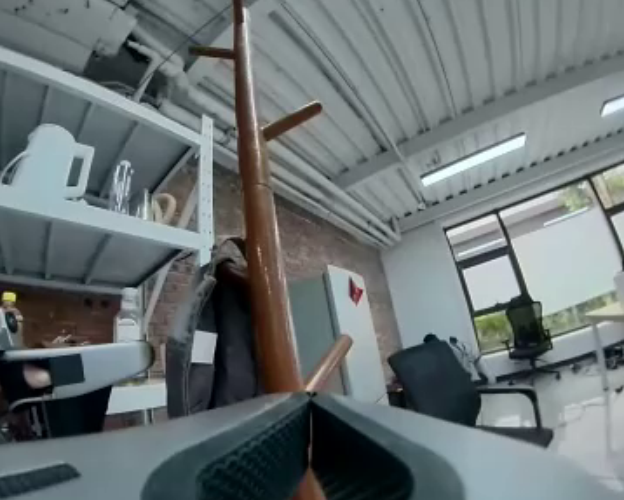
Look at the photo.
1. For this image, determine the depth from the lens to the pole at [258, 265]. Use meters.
Approx. 0.22 m
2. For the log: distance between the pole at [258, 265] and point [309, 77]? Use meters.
Approx. 2.11 m
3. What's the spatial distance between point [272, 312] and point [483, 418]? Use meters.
Approx. 3.48 m
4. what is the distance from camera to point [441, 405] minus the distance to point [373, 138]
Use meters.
Approx. -1.53 m
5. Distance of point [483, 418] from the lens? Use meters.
Approx. 2.35 m
